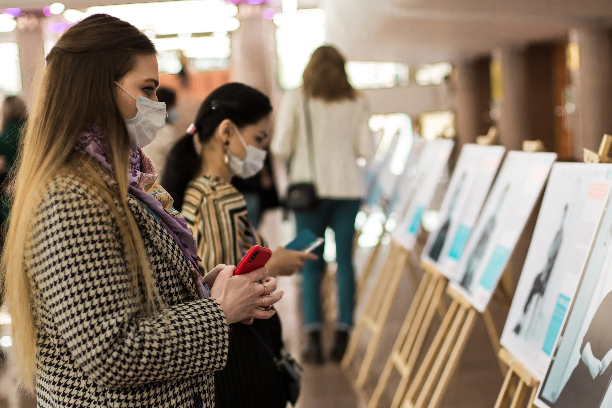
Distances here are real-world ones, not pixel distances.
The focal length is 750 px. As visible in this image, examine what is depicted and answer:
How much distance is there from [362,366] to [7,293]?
287cm

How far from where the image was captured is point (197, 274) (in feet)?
4.77

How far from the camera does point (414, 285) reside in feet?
18.2

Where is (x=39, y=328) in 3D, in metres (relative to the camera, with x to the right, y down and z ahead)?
(-0.47, 0.22, 1.34)

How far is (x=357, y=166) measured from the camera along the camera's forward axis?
4.35 meters

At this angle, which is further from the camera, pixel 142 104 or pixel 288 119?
pixel 288 119

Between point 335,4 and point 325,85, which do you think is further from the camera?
point 335,4

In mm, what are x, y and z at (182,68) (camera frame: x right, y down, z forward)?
(-2374, -2625, 14556)

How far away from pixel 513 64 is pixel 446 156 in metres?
7.54

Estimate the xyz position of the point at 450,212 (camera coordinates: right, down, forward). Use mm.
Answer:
(647, 39, 3333)

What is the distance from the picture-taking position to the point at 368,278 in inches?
257

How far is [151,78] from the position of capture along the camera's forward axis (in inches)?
55.8

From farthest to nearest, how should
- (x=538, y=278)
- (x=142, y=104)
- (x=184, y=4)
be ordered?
(x=184, y=4)
(x=538, y=278)
(x=142, y=104)

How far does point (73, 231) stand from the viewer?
48.1 inches

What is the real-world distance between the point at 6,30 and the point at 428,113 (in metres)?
11.9

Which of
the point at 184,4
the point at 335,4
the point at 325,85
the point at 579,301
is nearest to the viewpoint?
the point at 579,301

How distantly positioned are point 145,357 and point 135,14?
15940mm

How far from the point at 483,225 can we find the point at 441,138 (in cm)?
149

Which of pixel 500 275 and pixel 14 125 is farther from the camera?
pixel 14 125

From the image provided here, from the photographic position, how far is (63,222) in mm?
1224

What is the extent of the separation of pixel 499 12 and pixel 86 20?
567cm

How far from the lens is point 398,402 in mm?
3220

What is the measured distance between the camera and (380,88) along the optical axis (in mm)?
16950
